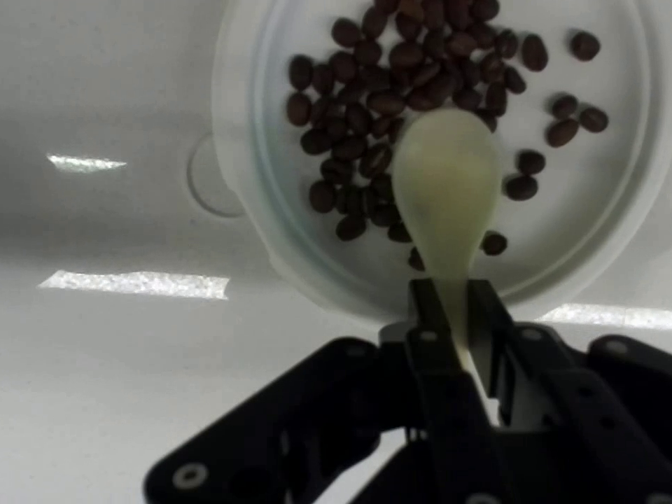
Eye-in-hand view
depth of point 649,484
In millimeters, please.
70 millimeters
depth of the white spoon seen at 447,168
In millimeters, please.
173 millimeters
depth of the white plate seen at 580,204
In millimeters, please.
189 millimeters
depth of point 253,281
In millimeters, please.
180 millimeters
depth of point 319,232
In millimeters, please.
189 millimeters
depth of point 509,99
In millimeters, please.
179 millimeters
